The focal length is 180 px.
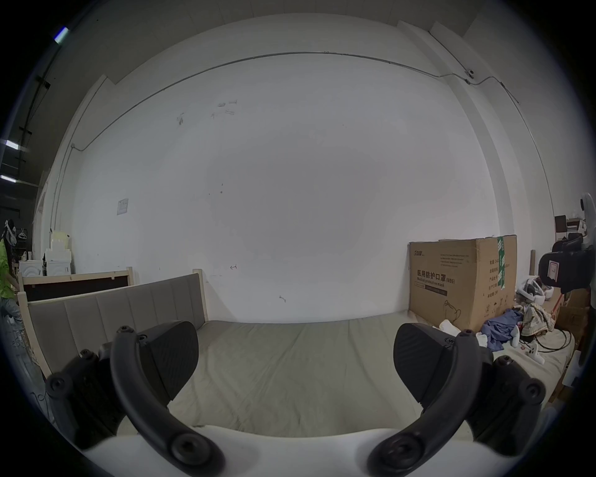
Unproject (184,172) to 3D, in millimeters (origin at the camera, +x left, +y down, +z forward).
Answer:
(956, -566, 1220)

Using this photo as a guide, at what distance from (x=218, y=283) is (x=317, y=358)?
0.855 meters

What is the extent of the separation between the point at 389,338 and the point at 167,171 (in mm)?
2060

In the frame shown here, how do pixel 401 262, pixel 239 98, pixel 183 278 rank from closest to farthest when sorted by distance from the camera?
pixel 183 278
pixel 401 262
pixel 239 98

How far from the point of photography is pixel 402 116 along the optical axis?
117.6 centimetres

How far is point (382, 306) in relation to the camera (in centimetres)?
111.7

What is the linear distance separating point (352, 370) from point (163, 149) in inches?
86.07

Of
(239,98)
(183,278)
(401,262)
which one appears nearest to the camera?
(183,278)

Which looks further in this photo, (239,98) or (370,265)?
(239,98)

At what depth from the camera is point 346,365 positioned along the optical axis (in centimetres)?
58.8

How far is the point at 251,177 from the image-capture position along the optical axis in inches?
47.03

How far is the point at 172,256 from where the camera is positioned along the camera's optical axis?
1.183m

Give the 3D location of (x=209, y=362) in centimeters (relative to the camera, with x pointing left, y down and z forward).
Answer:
(39.6, 55.2, 59.6)

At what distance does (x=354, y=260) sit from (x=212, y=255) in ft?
3.262

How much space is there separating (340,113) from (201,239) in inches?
58.90

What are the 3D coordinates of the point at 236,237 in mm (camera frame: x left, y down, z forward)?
(428, -13, 1177)

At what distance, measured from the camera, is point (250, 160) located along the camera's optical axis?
120.2 cm

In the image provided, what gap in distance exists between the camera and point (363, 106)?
1.194 meters

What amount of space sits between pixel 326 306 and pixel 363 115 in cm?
155.1

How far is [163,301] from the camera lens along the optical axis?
0.708m

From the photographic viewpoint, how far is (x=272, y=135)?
1.207m

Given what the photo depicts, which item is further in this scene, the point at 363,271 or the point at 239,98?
the point at 239,98

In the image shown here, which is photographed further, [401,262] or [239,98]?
[239,98]
